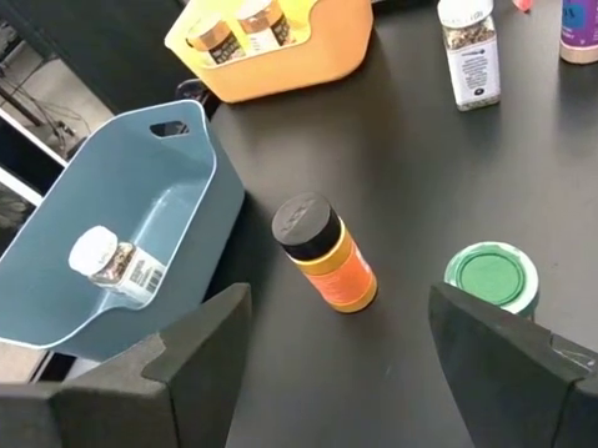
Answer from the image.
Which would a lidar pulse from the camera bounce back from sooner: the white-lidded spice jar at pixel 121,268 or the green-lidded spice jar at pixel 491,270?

The green-lidded spice jar.

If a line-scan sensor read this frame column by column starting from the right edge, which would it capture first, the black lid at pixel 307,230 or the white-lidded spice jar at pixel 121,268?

The black lid.

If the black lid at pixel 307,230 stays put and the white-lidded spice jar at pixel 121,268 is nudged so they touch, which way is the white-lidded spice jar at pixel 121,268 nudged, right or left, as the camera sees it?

Right.

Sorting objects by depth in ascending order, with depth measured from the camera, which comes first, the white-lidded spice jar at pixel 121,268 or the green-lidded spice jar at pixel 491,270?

The green-lidded spice jar.

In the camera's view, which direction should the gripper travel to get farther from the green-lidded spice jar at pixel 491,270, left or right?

Left.

